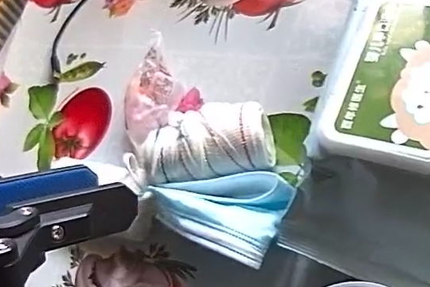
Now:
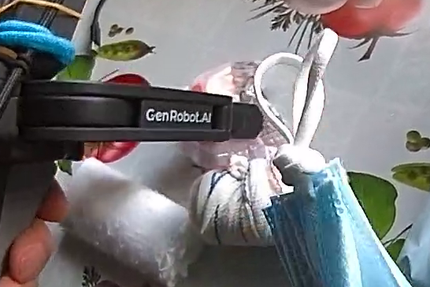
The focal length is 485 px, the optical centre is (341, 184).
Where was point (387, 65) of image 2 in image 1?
[289, 28]
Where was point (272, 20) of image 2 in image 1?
[195, 18]
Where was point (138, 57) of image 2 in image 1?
[93, 74]
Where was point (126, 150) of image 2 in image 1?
[93, 147]
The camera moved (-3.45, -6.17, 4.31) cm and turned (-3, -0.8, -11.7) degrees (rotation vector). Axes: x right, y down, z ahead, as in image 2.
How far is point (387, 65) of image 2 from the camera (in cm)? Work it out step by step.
In image 1: (289, 28)
Lens distortion: too large to triangulate
Estimated depth ≈ 28.0 cm
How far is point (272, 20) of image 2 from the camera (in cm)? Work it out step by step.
In image 1: (195, 18)
Lens distortion: too large to triangulate
Estimated depth ≈ 30.7 cm
